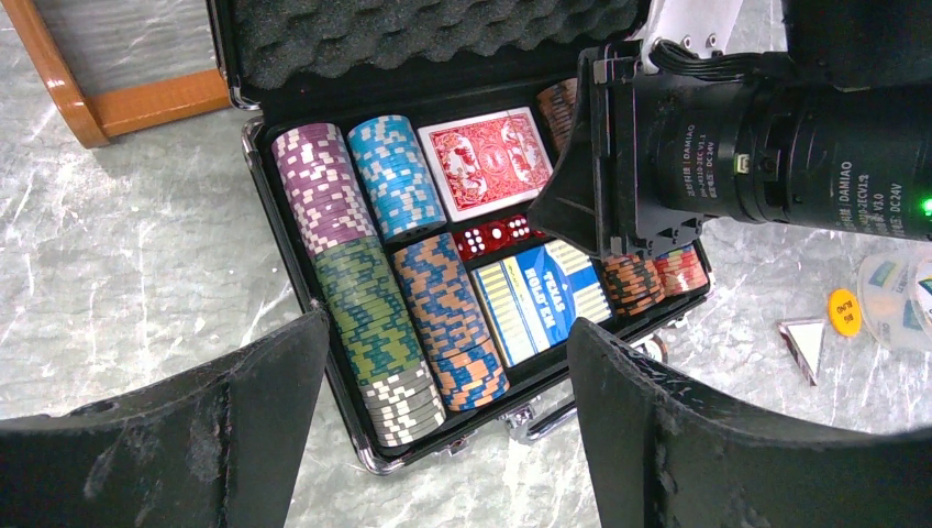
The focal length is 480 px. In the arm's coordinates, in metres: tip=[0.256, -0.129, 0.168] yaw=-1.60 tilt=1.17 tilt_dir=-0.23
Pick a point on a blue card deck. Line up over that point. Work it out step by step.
Blue card deck: at (545, 297)
Spot straight below the gripper: (362, 345)
Error right in the picture ≈ 0.123 m
Error up in the picture ≈ 0.038 m
Picture right, in the arm's axes = (cos(yaw), sin(yaw)) = (cos(-1.60), sin(-1.60)) = (-0.029, -1.000)
Picture up, in the arm's axes = (-sin(yaw), cos(yaw)) = (1.000, -0.029)
Move = error right · picture right + error up · picture up = 0.123 · (-0.029, -1.000) + 0.038 · (1.000, -0.029) = (0.034, -0.124) m
New position = tip + move = (0.256, -0.129) + (0.034, -0.124) = (0.290, -0.253) m
Length of the move = √(0.034² + (-0.124)²) = 0.129 m
Lined up before moving (within 0.02 m)? 0.129 ≥ 0.02, so no
